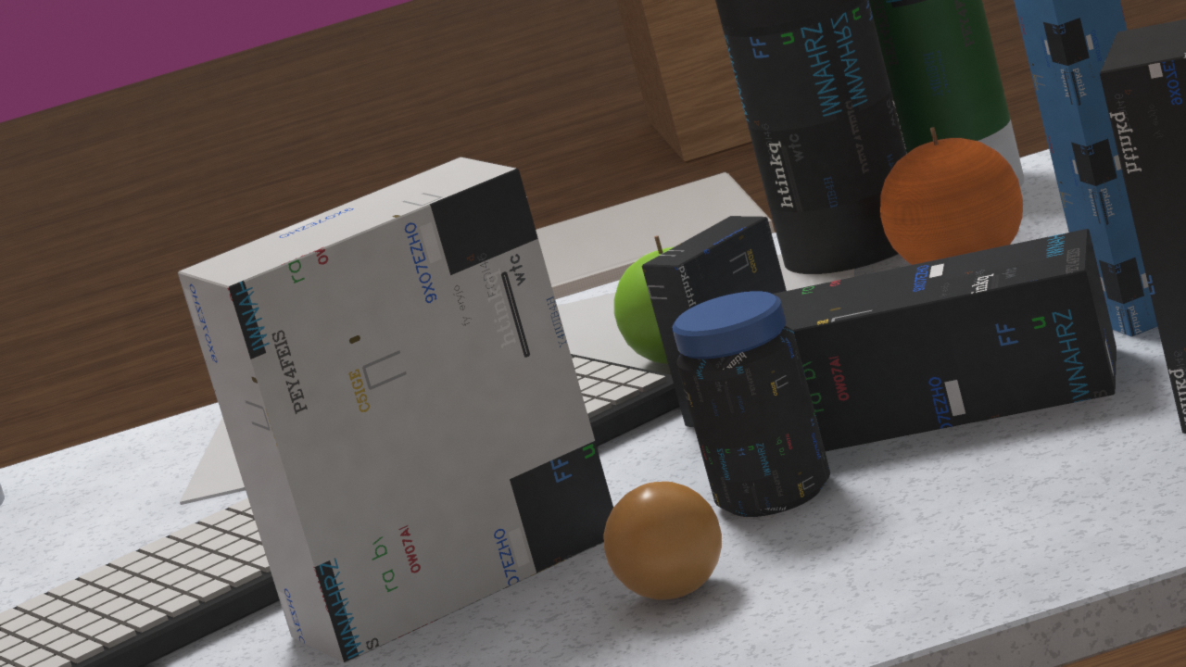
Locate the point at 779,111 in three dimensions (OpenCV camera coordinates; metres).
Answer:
(0.110, -0.130, 2.178)

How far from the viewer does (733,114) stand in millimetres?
5086

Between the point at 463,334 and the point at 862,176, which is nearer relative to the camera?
the point at 463,334

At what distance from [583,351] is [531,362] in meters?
0.34

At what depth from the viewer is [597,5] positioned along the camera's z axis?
244.54 inches

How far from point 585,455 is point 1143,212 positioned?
307 millimetres

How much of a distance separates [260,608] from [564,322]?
0.40 m

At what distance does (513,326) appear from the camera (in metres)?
1.84

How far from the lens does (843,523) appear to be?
5.960 ft

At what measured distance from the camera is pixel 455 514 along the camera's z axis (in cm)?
183.4

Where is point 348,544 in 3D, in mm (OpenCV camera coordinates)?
(-119, 103, 1807)

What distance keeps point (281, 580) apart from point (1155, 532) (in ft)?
1.44

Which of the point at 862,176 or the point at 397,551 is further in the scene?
the point at 862,176

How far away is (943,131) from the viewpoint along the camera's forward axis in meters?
2.25

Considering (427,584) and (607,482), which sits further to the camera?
(607,482)

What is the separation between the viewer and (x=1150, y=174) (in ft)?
5.80

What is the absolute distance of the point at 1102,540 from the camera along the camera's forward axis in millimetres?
1710
